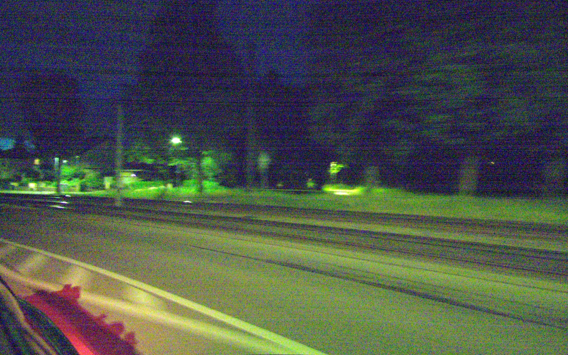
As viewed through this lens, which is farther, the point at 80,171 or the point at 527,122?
the point at 80,171

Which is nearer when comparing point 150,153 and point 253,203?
point 253,203

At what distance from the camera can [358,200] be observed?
16.4 metres

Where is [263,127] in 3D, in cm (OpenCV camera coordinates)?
(-166, -498, 3110)

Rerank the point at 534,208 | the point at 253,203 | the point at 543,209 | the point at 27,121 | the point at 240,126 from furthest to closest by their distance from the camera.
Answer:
the point at 27,121, the point at 240,126, the point at 253,203, the point at 534,208, the point at 543,209

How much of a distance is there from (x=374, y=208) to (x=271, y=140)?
48.0 ft

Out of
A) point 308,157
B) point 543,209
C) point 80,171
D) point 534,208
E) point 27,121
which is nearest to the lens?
point 543,209

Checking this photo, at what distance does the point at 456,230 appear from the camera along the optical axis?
9.09 m

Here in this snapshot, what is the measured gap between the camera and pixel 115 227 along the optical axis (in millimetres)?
9681

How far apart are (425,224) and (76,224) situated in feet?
39.3

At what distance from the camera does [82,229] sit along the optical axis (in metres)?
9.40

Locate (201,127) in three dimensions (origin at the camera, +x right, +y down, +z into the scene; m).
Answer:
(-5.71, -3.44, 21.48)

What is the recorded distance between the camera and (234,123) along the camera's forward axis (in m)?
21.0

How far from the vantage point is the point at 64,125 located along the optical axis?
3228 centimetres

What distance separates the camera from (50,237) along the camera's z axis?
8.23 meters

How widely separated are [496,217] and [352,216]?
17.2ft

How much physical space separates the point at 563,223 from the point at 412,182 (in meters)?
17.2

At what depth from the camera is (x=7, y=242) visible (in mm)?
7587

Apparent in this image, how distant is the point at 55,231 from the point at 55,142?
27.5 metres

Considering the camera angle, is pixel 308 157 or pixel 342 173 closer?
pixel 308 157

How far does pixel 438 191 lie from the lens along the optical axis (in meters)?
24.8

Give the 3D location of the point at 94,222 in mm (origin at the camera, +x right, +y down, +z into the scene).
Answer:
(-6871, 1648, 10979)

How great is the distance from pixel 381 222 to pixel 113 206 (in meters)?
17.4
